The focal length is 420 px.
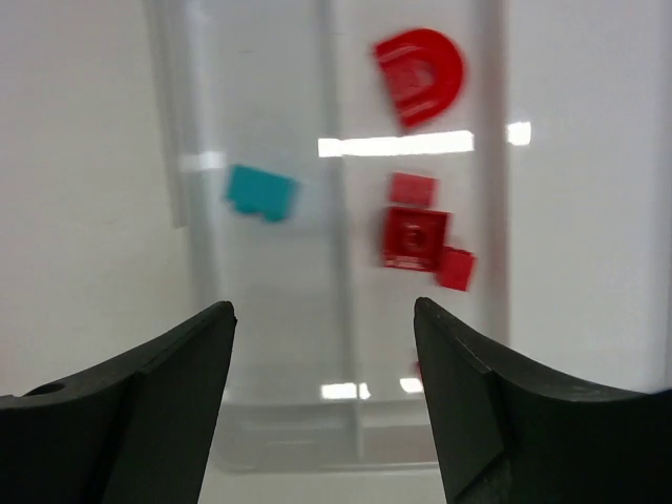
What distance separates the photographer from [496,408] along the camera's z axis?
0.072m

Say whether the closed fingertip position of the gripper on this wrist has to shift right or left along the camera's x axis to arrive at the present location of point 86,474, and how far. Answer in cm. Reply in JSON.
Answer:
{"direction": "left", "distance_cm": 3.4}

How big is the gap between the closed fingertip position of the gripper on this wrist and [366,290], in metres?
0.092

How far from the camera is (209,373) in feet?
0.395

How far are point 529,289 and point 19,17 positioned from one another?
327mm

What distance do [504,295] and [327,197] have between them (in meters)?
0.114

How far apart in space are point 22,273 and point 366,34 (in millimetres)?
254

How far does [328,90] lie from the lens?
8.77 inches

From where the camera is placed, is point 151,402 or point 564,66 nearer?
point 151,402

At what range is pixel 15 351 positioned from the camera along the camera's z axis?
0.883 feet

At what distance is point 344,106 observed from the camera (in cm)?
22.4

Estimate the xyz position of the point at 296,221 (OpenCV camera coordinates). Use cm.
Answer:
(-2.3, -1.9, 23.5)

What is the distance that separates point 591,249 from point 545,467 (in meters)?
0.206

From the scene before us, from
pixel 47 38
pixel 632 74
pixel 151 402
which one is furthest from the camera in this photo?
pixel 47 38

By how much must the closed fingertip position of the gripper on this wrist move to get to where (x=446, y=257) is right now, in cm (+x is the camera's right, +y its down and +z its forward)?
(6.2, -1.8, 6.7)

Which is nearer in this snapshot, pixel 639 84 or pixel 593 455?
pixel 593 455

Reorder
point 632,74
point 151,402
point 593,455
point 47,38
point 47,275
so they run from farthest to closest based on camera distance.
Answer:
point 47,275 → point 47,38 → point 632,74 → point 151,402 → point 593,455

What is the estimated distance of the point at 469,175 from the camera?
225mm

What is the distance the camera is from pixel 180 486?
0.098m

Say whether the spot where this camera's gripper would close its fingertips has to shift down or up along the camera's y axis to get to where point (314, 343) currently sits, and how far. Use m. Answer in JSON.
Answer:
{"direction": "down", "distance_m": 0.033}

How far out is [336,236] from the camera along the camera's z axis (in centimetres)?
23.5

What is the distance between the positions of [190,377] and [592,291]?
0.728 ft

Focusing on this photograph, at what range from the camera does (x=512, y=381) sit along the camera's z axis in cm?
7.4

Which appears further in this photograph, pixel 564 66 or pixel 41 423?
pixel 564 66

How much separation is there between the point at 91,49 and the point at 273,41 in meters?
0.106

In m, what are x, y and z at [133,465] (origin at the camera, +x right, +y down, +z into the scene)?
(-0.038, 0.039, 0.076)

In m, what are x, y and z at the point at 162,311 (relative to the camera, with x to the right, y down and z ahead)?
(-0.109, 0.035, 0.257)
